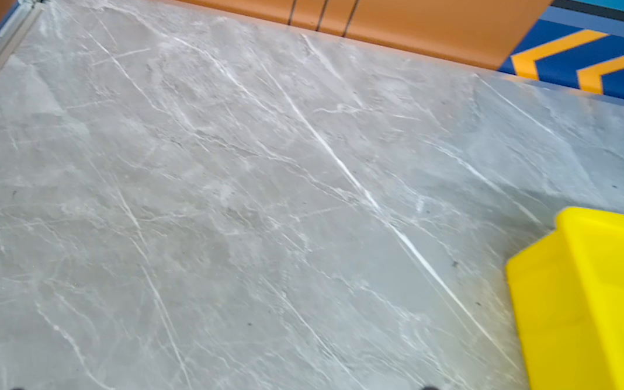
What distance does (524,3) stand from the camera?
1.663ft

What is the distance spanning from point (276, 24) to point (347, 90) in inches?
4.91

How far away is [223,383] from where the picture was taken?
268mm

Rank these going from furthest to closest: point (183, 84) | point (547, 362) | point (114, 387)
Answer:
point (183, 84)
point (547, 362)
point (114, 387)

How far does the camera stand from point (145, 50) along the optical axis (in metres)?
0.404

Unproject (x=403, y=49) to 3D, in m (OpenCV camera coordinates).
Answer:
(0.112, -0.179, 0.546)

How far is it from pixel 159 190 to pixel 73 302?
0.358 ft

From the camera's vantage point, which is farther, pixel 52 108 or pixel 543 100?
pixel 543 100

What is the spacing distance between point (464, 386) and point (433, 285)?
7.2 cm

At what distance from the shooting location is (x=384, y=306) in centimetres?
33.2

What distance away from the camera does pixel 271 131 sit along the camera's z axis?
1.288ft

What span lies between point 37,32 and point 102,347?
0.334 metres

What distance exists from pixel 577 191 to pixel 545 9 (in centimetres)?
20.4

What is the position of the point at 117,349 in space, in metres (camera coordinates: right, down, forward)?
(-0.137, 0.102, 0.256)

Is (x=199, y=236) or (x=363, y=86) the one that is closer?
(x=199, y=236)

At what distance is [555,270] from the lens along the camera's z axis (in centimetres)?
32.5

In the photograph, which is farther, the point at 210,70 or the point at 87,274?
the point at 210,70

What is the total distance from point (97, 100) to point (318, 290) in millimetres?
270

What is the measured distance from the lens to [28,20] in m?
0.383

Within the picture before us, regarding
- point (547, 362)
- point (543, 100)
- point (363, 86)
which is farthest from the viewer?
point (543, 100)

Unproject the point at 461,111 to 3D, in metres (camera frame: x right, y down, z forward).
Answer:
(0.159, -0.088, 0.480)

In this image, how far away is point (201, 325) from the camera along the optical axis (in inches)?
11.10

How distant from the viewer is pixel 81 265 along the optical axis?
275 millimetres
